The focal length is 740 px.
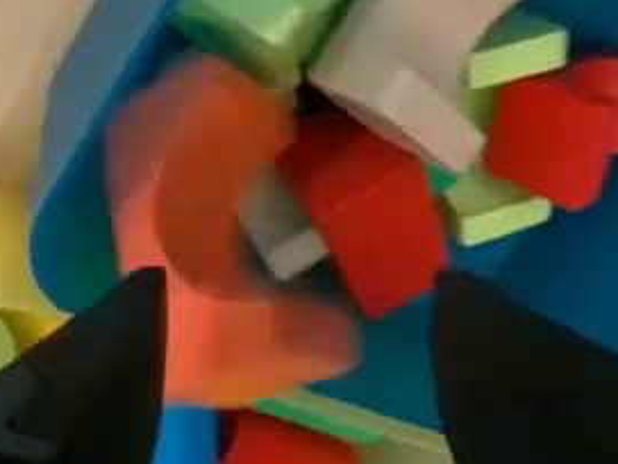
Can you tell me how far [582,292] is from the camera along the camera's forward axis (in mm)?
247

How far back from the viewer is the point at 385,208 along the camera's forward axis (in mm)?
192

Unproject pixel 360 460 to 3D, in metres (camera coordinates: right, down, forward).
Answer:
(0.017, 0.084, 0.284)

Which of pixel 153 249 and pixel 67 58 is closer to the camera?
pixel 153 249

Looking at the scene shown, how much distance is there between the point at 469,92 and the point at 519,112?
0.015 meters

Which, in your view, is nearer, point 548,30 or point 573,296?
point 548,30

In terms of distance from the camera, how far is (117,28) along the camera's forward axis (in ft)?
0.454

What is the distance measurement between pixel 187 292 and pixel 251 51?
5.2cm

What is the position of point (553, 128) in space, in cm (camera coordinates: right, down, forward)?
(6.3, -2.8, 20.2)

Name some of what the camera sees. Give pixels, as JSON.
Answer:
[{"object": "red arch block", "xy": [214, 253]}]

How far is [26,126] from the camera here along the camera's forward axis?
185 mm

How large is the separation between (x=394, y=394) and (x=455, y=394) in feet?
0.364

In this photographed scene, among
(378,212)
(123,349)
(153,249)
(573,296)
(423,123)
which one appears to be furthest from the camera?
(573,296)

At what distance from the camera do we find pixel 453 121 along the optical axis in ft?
0.538

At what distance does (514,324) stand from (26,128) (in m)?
0.142

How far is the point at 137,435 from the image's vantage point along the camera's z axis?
0.083m

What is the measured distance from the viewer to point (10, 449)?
55 mm

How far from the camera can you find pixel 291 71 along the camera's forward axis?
6.27 inches
